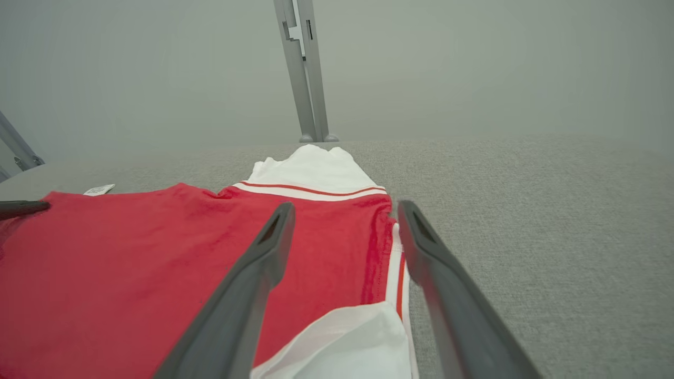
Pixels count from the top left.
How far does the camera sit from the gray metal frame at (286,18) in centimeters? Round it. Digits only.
54
